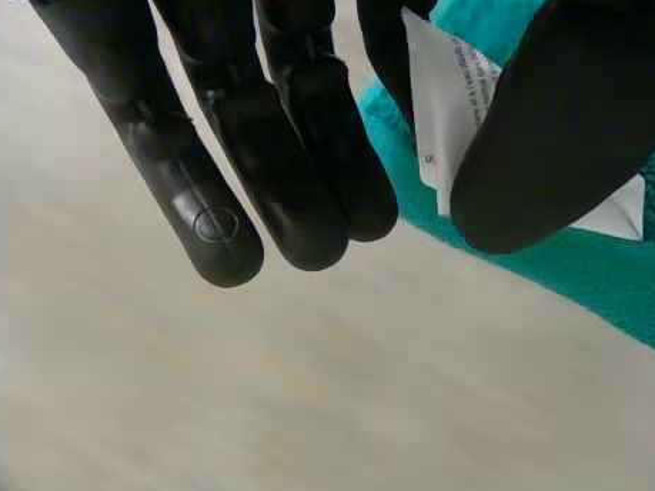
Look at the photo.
The image puts the spot at <214, 348> at a depth of 21.9 inches.
Measured from the camera, the farther of the spot at <0, 133> and the spot at <280, 467> is the spot at <0, 133>.
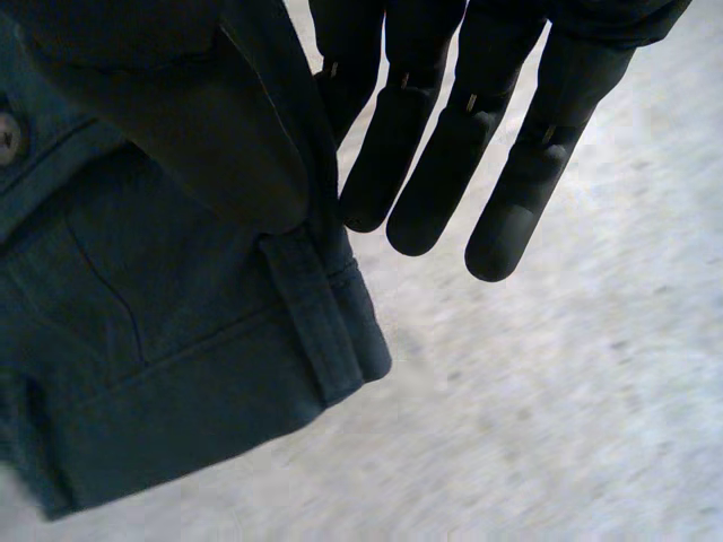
The image puts the spot at <469, 356> at a depth of 22.9 inches.
Measured from the camera, the farther of the spot at <397, 282> and the spot at <583, 164> is the spot at <583, 164>.
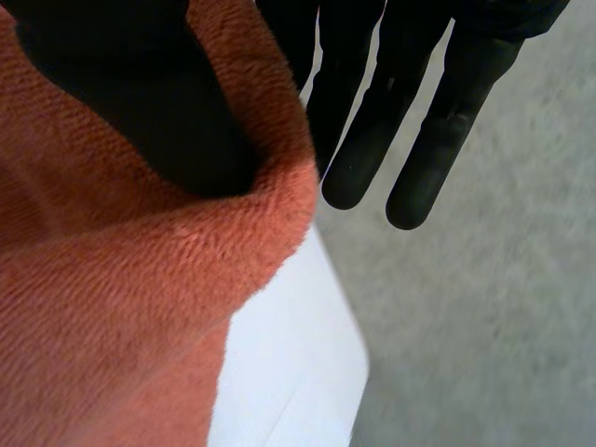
The image puts the spot at <549, 217> at a depth of 19.8 inches.
Measured from the camera, the farther of the spot at <372, 430> and the spot at <500, 379> is the spot at <372, 430>.
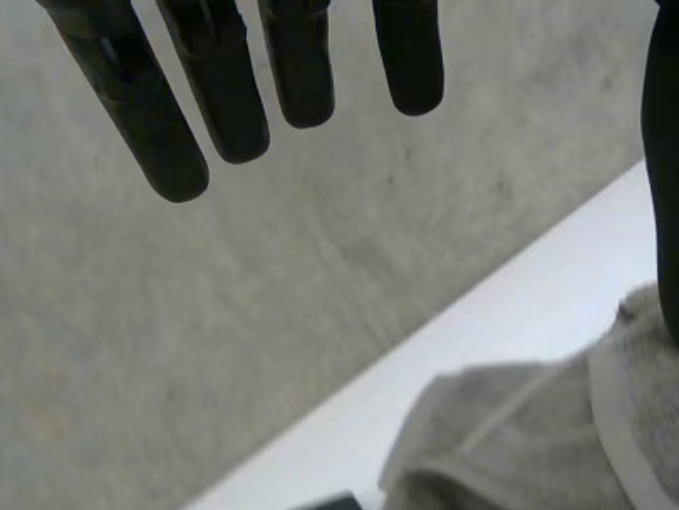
The image puts the paler wall at pixel <74, 391> at a depth of 24.8 inches.
Measured from the camera, the farther of the spot at <82, 168> and the spot at <443, 7> is the spot at <443, 7>.
